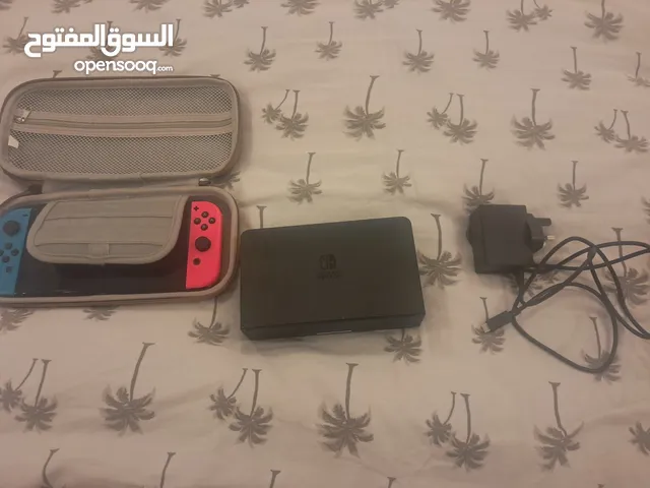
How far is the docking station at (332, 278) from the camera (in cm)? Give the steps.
Endpoints: (240, 286), (418, 271)
Physical size ≈ 18.3 cm
Apparent size = sqrt((418 - 240)^2 + (286 - 271)^2) = 179 px
Focal length ≈ 510 px
Depth = focal length * physical size / apparent size = 510 * 18.3 / 179 = 52.1 cm
